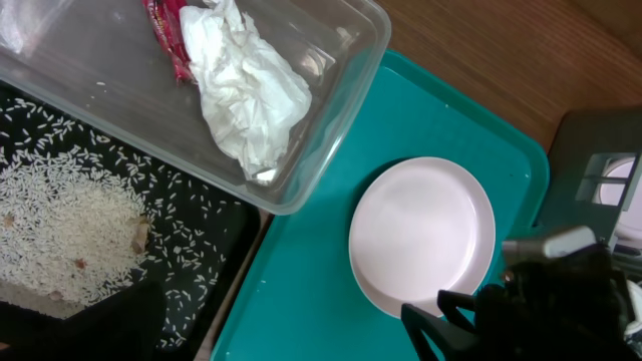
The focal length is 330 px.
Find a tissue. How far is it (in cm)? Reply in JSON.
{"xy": [255, 93], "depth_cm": 30.1}
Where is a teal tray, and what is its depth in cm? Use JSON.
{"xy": [304, 316], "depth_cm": 35.9}
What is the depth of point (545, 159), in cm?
41.4
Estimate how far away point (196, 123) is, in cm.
32.0
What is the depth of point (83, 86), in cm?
29.5
